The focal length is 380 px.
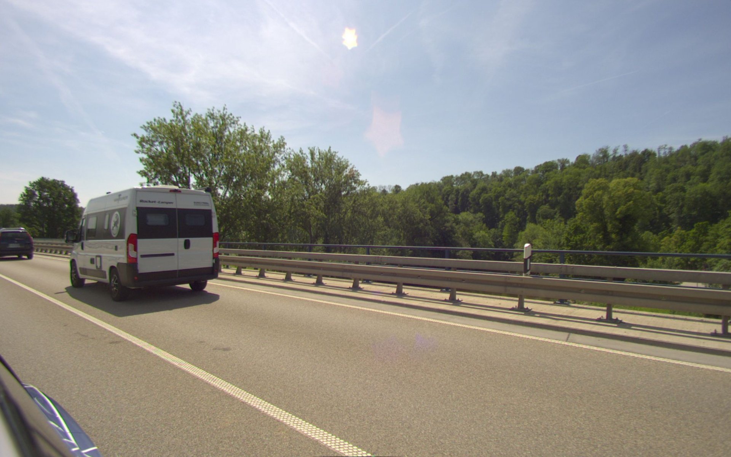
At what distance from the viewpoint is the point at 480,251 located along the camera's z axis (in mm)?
8207

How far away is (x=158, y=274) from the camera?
680 centimetres

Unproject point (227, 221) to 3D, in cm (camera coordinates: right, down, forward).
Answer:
(-305, -12, 879)

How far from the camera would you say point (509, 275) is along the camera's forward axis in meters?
7.79

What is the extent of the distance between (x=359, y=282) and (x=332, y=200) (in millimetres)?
56133

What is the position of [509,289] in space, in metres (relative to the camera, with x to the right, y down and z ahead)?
(2.58, 1.04, 6.53)

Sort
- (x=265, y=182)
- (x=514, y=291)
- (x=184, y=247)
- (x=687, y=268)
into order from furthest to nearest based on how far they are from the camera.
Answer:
1. (x=265, y=182)
2. (x=184, y=247)
3. (x=514, y=291)
4. (x=687, y=268)

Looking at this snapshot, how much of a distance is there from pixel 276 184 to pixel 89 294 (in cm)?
3775

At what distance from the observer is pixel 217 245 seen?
765 cm

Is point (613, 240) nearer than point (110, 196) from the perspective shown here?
No

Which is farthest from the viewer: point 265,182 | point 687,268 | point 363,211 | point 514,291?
point 363,211

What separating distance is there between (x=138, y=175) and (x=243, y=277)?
126 feet

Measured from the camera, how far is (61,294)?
30.8 ft

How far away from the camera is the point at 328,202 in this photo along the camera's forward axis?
6864cm

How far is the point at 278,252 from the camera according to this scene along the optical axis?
11.3 metres

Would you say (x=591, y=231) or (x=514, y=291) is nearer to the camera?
(x=514, y=291)

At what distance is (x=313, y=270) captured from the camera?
9914mm

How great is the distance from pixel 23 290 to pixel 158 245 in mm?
6695

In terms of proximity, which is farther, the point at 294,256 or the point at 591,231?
the point at 591,231

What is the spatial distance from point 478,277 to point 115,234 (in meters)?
8.36

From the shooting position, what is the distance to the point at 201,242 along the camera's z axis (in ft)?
24.7

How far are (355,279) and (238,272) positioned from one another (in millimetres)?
2822

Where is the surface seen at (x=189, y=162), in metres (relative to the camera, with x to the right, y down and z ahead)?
(-19.78, -7.36, 44.14)
